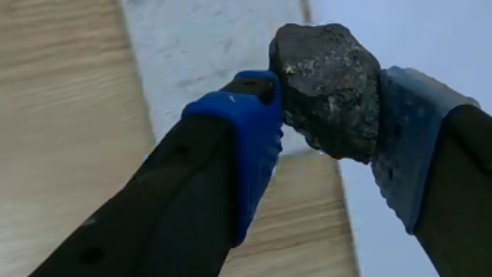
Query: To reach the dark grey rock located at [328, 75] from the image centre, should the gripper move away from or towards the image's left edge?
Result: Away from.
Query: Would shoving the dark grey rock rightward bring it closer to the middle of the picture?
Result: No.
